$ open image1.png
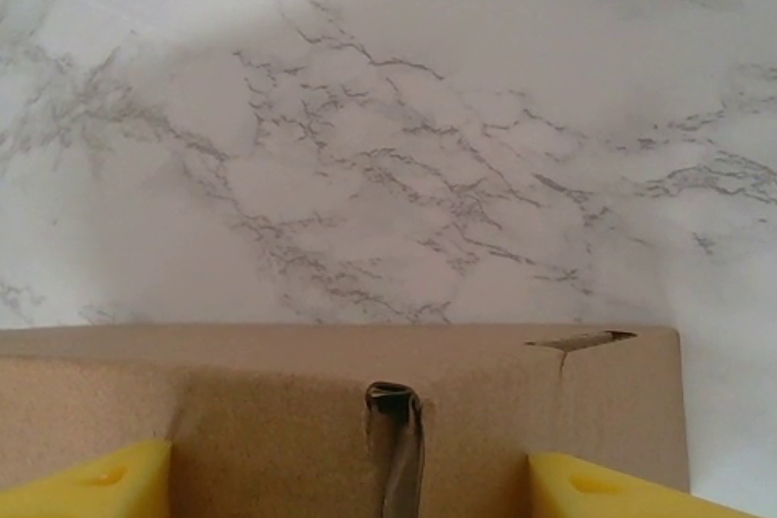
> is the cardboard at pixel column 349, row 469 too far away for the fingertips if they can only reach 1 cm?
Yes.
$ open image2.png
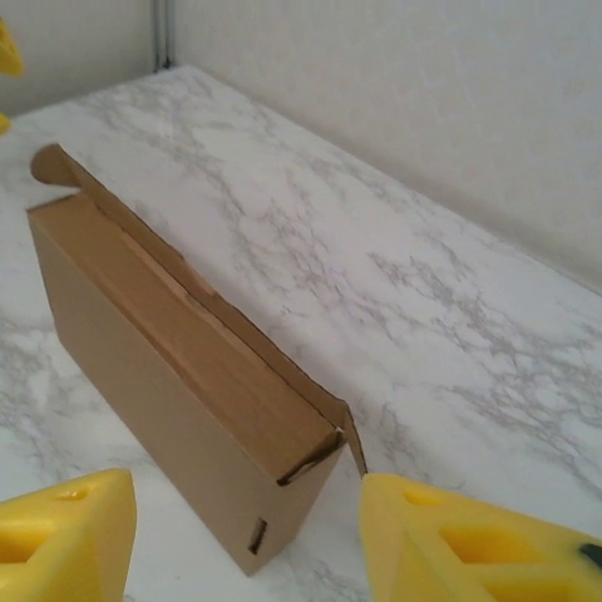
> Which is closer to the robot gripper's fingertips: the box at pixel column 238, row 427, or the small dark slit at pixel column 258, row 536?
The box.
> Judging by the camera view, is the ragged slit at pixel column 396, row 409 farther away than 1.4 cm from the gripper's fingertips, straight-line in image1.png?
Yes.
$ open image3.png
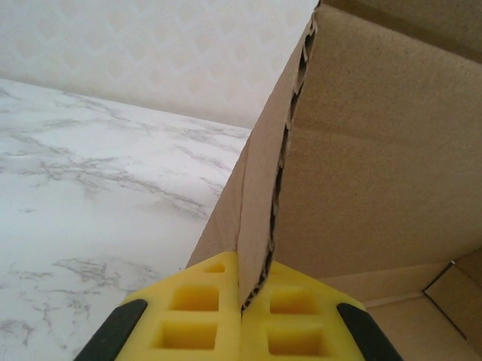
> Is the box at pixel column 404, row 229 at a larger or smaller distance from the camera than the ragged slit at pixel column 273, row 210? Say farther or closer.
Farther.
